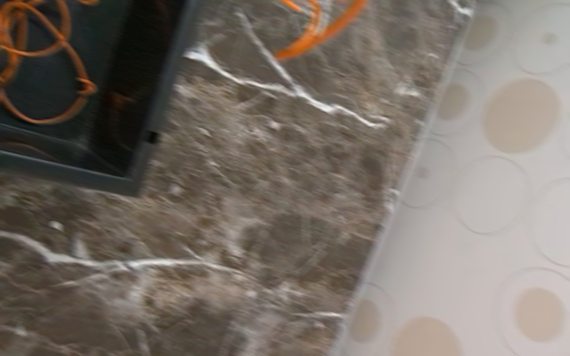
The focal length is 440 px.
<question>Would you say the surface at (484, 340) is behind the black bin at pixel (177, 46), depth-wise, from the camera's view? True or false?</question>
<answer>True.</answer>
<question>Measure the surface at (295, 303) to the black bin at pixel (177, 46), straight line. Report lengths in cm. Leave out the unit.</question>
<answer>31.7</answer>
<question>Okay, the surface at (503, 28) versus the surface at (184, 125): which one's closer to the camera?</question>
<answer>surface at (184, 125)</answer>
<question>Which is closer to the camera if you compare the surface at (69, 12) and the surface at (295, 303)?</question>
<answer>surface at (69, 12)</answer>
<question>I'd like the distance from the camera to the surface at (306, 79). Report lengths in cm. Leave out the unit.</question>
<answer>44.0</answer>
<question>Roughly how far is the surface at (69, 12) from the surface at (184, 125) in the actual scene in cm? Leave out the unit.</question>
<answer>10.2</answer>
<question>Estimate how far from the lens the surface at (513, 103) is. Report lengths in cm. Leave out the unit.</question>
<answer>56.8</answer>
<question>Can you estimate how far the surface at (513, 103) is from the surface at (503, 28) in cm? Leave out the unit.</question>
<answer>12.0</answer>
